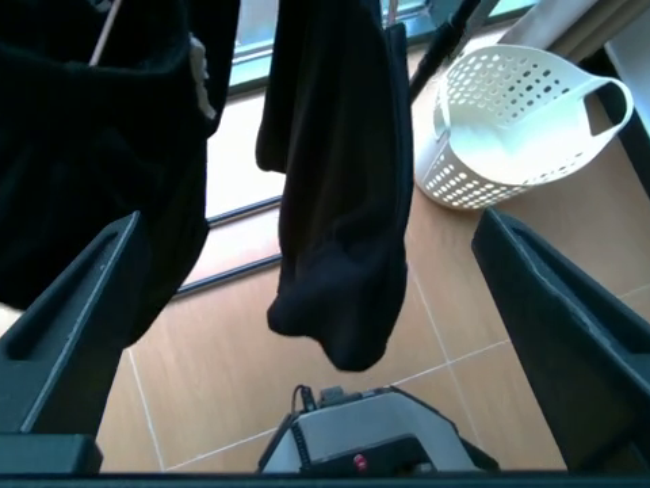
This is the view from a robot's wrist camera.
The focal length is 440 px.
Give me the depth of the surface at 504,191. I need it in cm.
Roughly 110.8 centimeters.
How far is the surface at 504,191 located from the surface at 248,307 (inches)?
The distance is about 28.4 inches.
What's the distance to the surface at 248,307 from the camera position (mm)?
Looks like 1210 millimeters.
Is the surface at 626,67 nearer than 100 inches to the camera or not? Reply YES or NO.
YES.
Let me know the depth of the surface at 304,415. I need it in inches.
Estimated at 38.3 inches.
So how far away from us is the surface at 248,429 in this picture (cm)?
114.3 centimeters.
